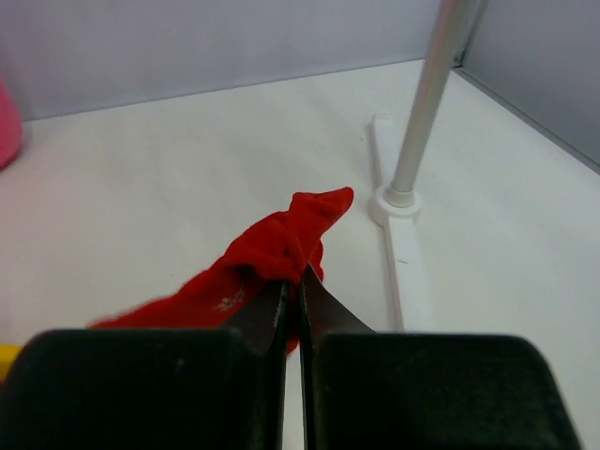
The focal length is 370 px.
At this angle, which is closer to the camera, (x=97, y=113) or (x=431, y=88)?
(x=431, y=88)

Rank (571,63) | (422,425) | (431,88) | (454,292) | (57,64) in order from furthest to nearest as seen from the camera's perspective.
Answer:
(571,63), (57,64), (454,292), (431,88), (422,425)

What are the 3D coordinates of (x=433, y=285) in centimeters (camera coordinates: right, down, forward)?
(13.7, 6.0, 37.9)

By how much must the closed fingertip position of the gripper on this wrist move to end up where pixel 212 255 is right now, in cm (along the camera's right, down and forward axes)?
(-9.0, 1.2, 24.1)

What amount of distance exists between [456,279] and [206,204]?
293 mm

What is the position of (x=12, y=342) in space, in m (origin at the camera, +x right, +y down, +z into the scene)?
(-0.250, 0.100, 0.315)

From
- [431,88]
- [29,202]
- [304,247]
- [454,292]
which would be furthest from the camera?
[29,202]

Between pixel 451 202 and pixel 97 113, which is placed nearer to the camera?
pixel 451 202

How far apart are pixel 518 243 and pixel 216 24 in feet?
1.728

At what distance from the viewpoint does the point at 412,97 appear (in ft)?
2.097

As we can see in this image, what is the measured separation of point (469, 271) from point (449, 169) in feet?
0.579

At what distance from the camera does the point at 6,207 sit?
417 mm

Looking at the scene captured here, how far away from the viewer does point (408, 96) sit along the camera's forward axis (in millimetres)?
644

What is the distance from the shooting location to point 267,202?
1.468 feet

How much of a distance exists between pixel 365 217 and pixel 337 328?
1.210 feet

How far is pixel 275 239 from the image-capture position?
136mm

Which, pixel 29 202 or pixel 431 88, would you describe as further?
pixel 29 202

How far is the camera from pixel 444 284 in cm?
38.2

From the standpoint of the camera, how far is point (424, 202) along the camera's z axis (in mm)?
464

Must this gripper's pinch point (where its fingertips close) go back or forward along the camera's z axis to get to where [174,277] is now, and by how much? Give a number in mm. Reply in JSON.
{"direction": "forward", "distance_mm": 219}

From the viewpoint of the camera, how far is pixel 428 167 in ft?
1.686

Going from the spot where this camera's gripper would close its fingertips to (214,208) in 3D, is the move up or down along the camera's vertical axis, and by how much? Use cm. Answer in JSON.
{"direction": "up", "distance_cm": 4.0}

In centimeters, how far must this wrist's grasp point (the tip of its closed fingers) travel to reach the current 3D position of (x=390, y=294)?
24.7

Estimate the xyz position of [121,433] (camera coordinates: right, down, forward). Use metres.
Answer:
(-0.014, 0.016, 0.029)

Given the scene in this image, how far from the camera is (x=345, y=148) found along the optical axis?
530 millimetres

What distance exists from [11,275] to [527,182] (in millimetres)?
627

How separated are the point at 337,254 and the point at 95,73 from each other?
456mm
